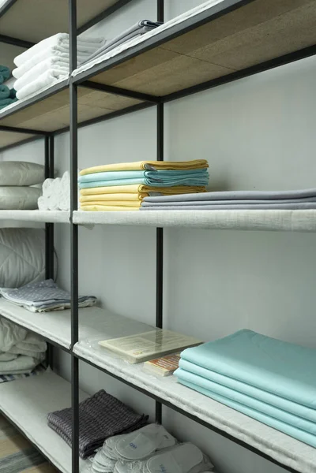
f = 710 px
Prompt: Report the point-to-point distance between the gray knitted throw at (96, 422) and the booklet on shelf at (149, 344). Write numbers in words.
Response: Forty-eight centimetres

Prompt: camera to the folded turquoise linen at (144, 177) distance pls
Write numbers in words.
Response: Two hundred one centimetres

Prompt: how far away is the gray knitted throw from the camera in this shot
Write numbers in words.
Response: Two hundred forty-six centimetres

